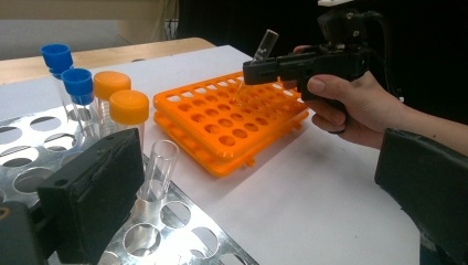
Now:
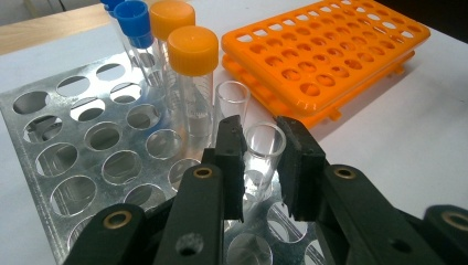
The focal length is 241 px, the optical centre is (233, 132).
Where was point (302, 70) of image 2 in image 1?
[221, 125]
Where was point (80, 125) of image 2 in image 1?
[9, 171]
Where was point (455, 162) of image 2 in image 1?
[340, 196]
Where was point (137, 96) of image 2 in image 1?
[69, 147]
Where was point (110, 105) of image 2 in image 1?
[44, 152]
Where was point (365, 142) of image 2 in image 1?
[276, 184]
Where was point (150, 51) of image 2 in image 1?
[88, 107]
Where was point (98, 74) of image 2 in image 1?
[32, 125]
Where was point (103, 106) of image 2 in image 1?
[36, 154]
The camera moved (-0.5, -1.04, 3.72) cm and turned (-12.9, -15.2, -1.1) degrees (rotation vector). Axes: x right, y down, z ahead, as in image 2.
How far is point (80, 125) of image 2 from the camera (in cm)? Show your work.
Same point in image 1: (9, 171)
Lens distortion: small
With the camera's turn undone = (9, 171) rotated by (12.9, 15.2, 1.1) degrees = (108, 111)
Shift in x = 108 - 80 = 28 px
Pixels from centre = 108 - 233 = -125 px
Depth = (focal length · move right - pixels from centre · move ahead) / shift = (241 · (-0.5) - (-125) · 3.72) / 28 = (-120.5 - (-465)) / 28 = 344.5 / 28 = 12.3 cm
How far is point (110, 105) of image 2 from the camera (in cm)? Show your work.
Same point in image 1: (44, 152)
Lens distortion: small
With the camera's turn undone = (44, 152) rotated by (12.9, 15.2, 1.1) degrees = (130, 96)
Shift in x = 130 - 110 = 20 px
Pixels from centre = 130 - 233 = -103 px
Depth = (focal length · move right - pixels from centre · move ahead) / shift = (241 · (-0.5) - (-103) · 3.72) / 20 = (-120.5 - (-383.16)) / 20 = 262.66 / 20 = 13.1 cm
